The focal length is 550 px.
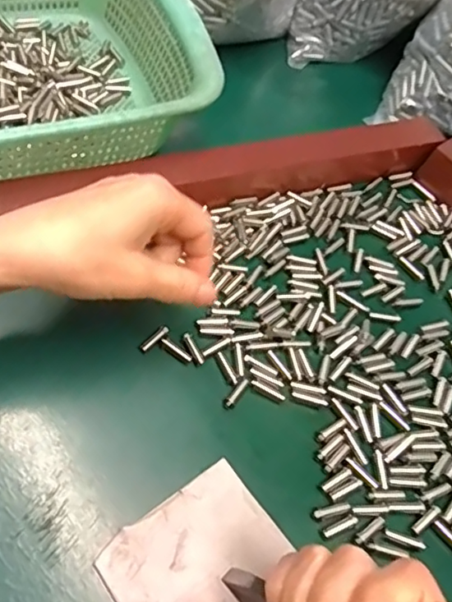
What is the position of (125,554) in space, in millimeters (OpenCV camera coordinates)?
(-52, 124, 277)

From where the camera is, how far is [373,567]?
9.14 inches

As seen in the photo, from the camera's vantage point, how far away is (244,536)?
0.987ft

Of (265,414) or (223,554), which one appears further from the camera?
(265,414)

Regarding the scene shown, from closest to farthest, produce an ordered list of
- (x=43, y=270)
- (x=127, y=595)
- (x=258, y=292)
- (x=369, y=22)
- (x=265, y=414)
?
(x=43, y=270), (x=127, y=595), (x=265, y=414), (x=258, y=292), (x=369, y=22)

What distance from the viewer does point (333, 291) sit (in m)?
0.389

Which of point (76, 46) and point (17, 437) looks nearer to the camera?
point (17, 437)

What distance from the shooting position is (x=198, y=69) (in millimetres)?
364

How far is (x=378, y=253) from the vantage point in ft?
1.377

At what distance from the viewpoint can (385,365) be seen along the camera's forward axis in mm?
373

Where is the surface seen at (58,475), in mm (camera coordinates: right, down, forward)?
(-89, 91, 286)

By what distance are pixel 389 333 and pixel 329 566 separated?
0.183 meters

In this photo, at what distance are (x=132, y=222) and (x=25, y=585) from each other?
179mm

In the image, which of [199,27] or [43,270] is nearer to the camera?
[43,270]

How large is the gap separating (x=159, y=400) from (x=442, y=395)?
175mm

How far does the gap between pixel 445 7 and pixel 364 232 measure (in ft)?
0.649

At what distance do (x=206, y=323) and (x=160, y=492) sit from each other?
10.4 cm

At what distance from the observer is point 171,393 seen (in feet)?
1.073

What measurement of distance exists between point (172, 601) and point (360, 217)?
28.7 centimetres

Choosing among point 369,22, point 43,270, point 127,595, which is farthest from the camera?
point 369,22

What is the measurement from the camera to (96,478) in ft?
0.959

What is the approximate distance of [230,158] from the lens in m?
0.380

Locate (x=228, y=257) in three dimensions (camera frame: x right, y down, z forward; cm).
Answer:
(-0.1, -3.0, 37.9)
